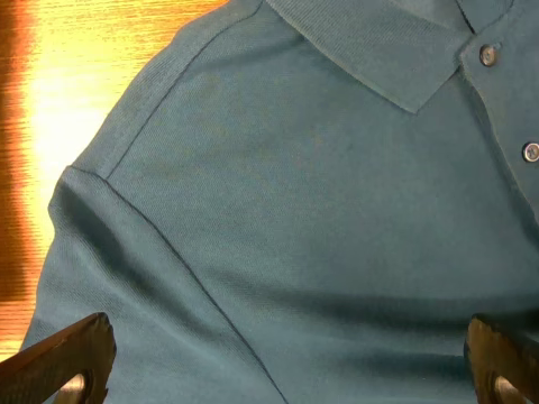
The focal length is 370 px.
Looking through the camera, how would the collar near (393, 39) have to move, left/right, up/down and forward/back, to end up at the button near (532, 149)? In m, please. Use signs: + is left and down and forward. Answer in JSON. Answer: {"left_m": -0.072, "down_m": 0.059, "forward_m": -0.005}
Express, in the camera's frame, the shift needed to bring the collar near (393, 39) to the location of the shirt near (357, 177): left/right, up/down, forward/back. In m, please. Positive means left and down and forward. Answer in JSON. Answer: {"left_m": 0.018, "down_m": 0.073, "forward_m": 0.011}
